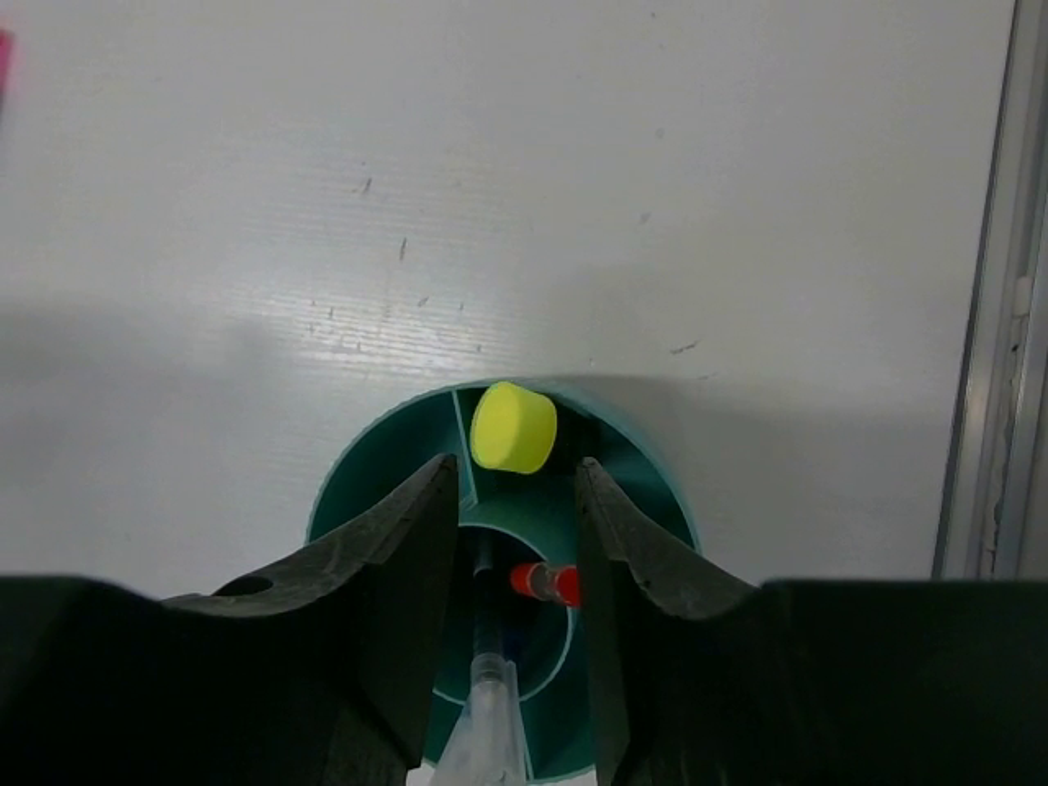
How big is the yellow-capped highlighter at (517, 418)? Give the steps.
Actual size ≈ 2.7 cm
Edge pixels: (500, 469), (527, 390)
Size in the image = √((527 − 500)² + (469 − 390)²) = 83 px
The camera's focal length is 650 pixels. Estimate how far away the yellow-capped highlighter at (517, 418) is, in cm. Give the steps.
Distance from the camera = focal length × actual size ÷ size in the image = 650 × 2.7 ÷ 83 = 21.1 cm
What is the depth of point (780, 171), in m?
0.294
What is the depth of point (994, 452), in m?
0.328
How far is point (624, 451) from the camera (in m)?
0.228
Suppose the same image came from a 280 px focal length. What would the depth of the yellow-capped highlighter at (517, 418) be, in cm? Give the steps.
Distance from the camera = focal length × actual size ÷ size in the image = 280 × 2.7 ÷ 83 = 9.1 cm
